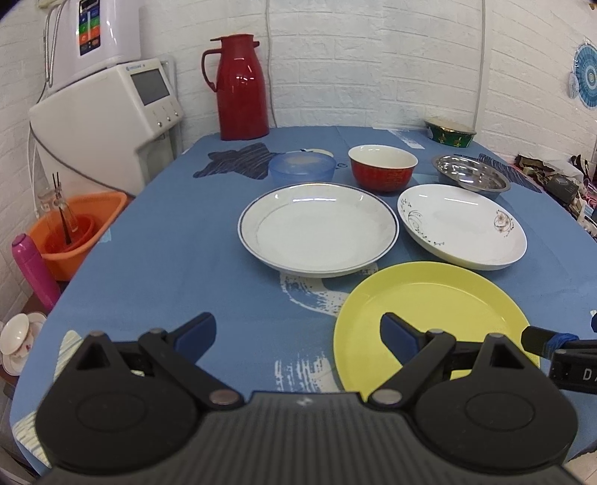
How far does the camera sit from the point at (232, 285) in centimeters? Use a full sentence. Answer: The point at (232, 285) has a depth from the camera of 26.6 cm.
Distance, the point at (361, 158) to the point at (350, 415) in centimeters? Use a full sentence. Answer: Going straight from the point at (361, 158) to the point at (350, 415) covers 42.6 cm.
Say which is nearer to the lens: the point at (361, 158) or the point at (373, 92). Use a full sentence. Answer: Of the point at (361, 158) and the point at (373, 92), nearest the camera position is the point at (361, 158).
